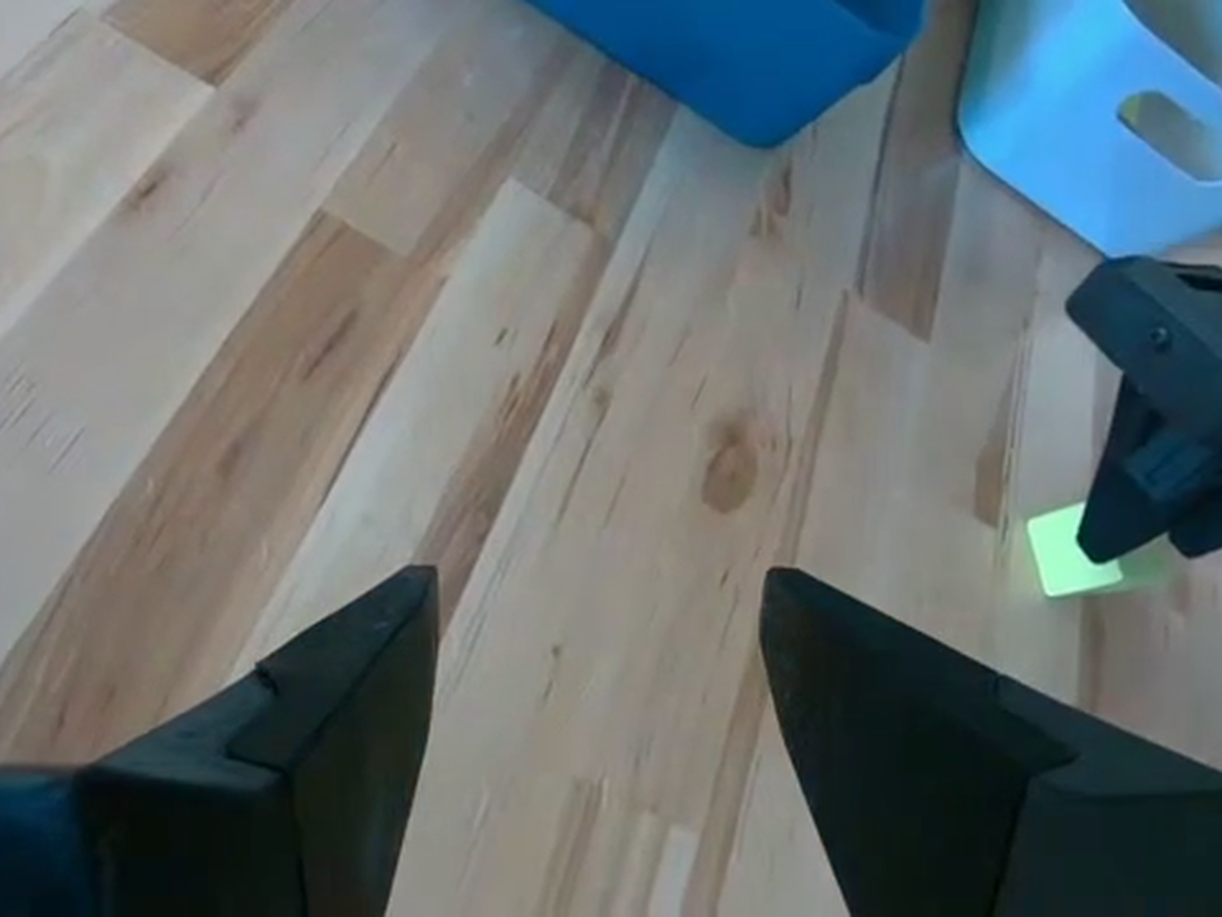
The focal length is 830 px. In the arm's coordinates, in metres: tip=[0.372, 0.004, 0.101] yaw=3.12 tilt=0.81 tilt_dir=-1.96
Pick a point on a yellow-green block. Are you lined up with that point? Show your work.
Yellow-green block: at (1070, 574)
Where the gripper would land, going straight down: (420, 705)
Error right in the image ≈ 0.236 m
Error up in the image ≈ 0.054 m
Image right, in the arm's axes = (cos(yaw), sin(yaw)) = (cos(3.12), sin(3.12)) = (-1.000, 0.022)
Image up, in the arm's axes = (-sin(yaw), cos(yaw)) = (-0.022, -1.000)
Move = error right * image right + error up * image up = 0.236 * (-1.000, 0.022) + 0.054 * (-0.022, -1.000) = (-0.237, -0.049) m
Goal = tip + move = (0.372, 0.004) + (-0.237, -0.049) = (0.135, -0.045) m
Length of the move = sqrt((-0.237)^2 + (-0.049)^2) = 0.242 m
Lined up (within 0.02 m)? 0.242 >= 0.02, so no
